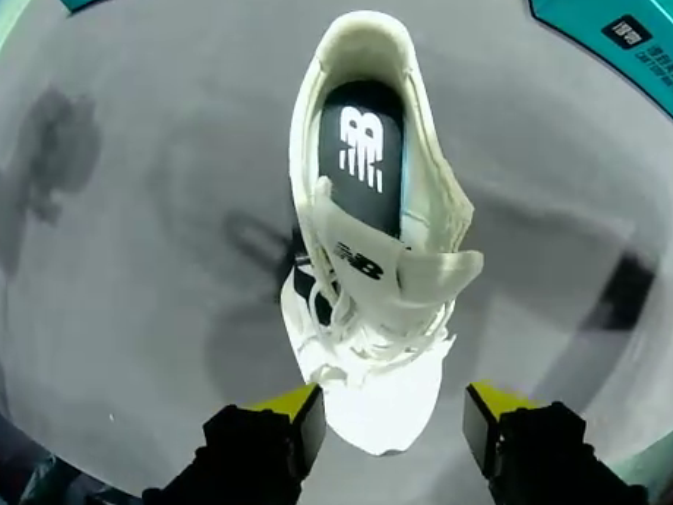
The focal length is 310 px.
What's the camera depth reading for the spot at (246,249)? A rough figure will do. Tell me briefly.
About 9 inches.
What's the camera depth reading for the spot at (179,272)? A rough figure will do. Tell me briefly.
About 9 inches.
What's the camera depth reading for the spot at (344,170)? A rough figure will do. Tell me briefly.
About 8 inches.
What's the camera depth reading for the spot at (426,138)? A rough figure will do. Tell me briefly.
About 6 inches.
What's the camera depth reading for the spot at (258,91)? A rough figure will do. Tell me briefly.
About 9 inches.
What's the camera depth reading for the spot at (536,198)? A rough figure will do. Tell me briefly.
About 10 inches.
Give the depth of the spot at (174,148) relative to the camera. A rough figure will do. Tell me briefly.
Depth: 9 inches.
